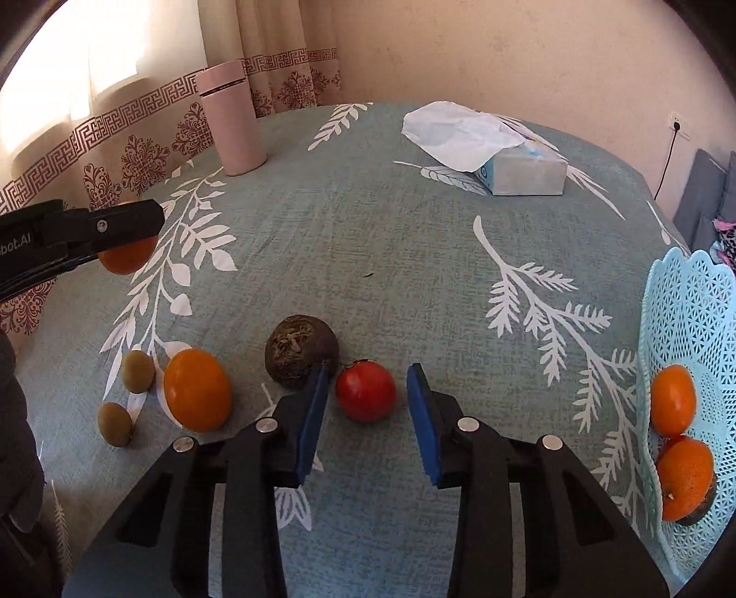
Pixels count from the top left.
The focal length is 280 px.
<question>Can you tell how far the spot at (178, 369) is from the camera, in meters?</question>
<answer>~0.116m</answer>
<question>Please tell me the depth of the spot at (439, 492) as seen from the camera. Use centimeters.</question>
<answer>~10.0cm</answer>
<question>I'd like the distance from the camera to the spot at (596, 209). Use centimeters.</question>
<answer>~21.6cm</answer>
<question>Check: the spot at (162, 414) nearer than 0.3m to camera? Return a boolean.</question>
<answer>true</answer>
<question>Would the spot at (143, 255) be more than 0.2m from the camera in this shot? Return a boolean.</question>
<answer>false</answer>
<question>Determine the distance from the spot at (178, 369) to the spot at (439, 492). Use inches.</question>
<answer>~5.3in</answer>
